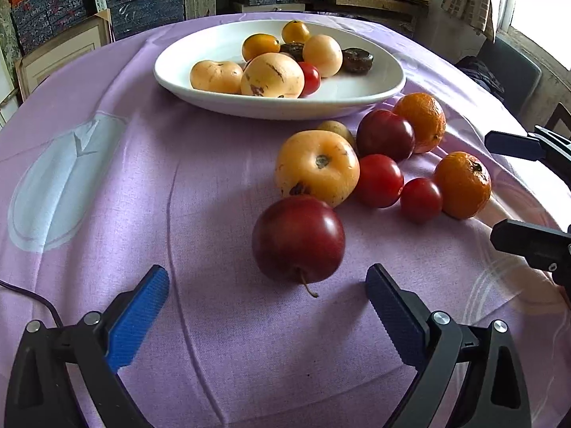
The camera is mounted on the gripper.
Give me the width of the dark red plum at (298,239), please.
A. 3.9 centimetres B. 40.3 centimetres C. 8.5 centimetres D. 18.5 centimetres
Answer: A
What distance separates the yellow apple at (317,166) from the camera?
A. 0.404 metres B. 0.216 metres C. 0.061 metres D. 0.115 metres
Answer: D
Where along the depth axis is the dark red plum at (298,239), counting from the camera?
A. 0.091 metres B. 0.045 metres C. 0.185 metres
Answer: A
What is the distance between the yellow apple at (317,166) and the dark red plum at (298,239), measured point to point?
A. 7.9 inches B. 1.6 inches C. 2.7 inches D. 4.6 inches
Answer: B
